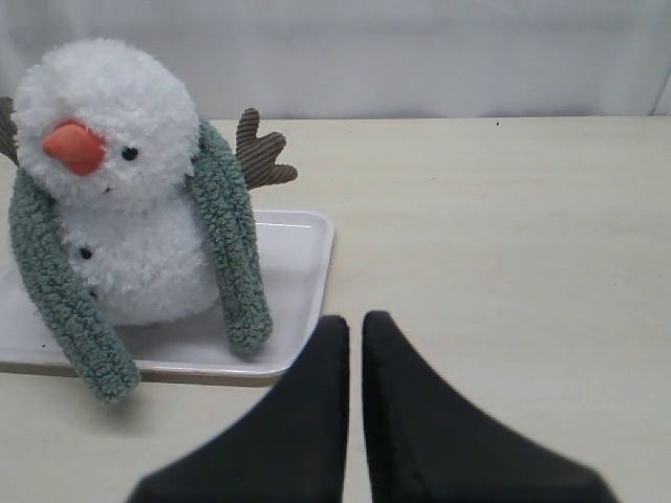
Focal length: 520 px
> Roughly how far is the spot at (44,396) from the spot at (552,31) in the actual scene?
a. 0.633 m
b. 0.315 m
c. 0.157 m
a
> Roughly how far is the spot at (505,292) from the spot at (613,61) in the actual scene?
a. 0.407 m
b. 0.791 m
a
> Roughly how far is the spot at (635,181) from the spot at (553,115) in the actual scene?
a. 0.346 m
b. 0.051 m
c. 0.097 m
d. 0.183 m
d
> Verify: the spot at (505,292) has smaller depth from the camera than the spot at (553,115).
a. No
b. Yes
b
> From the camera's point of view, is the spot at (284,340) more than 0.3 m away?
a. Yes
b. No
a
> If I'm looking through this camera, how far away is the spot at (613,61)?
a. 1.569 m
b. 0.638 m
c. 1.001 m
b
> what depth is the spot at (552,31) at
a. 0.907 m
b. 0.624 m
c. 1.318 m
b
